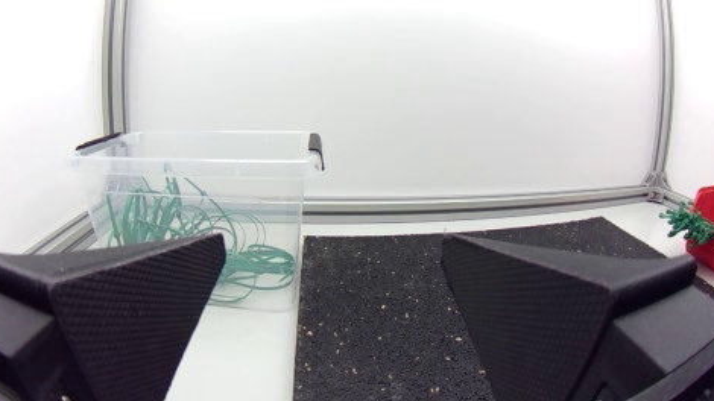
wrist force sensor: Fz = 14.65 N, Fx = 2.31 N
Depth to the point at (x=614, y=105), please. In centimeters, please. Reply in plain English.
=> The point at (x=614, y=105) appears at a camera distance of 66.6 centimeters.
Could you estimate how far the bin at (x=202, y=184) is from the camera? In centimeters, please. Reply in plain English.
=> From the viewpoint of this photo, the bin at (x=202, y=184) is 29.6 centimeters away.
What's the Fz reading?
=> 14.65 N
Camera-to-point at (x=529, y=81) range? In centimeters, please. Reply in plain English.
=> The point at (x=529, y=81) is at a depth of 62.1 centimeters.
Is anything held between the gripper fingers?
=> no, nothing held
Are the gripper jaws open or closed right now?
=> open
Range to the point at (x=79, y=72)? In centimeters, please. Reply in plain English.
=> By my estimate, the point at (x=79, y=72) is 40.8 centimeters from the camera.
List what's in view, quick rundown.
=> clear plastic tub, green cables or ties, black speckled mat, red object at right edge, black gripper fingers, metal frame, white panels
